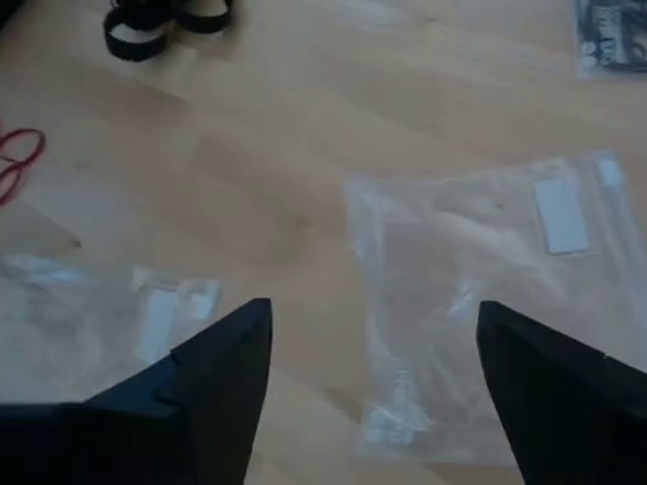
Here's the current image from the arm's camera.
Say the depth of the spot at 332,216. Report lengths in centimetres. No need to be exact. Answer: 28
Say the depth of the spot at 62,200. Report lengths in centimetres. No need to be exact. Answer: 34
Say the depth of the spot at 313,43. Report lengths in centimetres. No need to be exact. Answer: 33
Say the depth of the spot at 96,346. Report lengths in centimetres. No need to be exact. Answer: 29
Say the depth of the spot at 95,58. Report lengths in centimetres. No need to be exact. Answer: 38
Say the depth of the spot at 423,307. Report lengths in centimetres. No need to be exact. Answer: 24
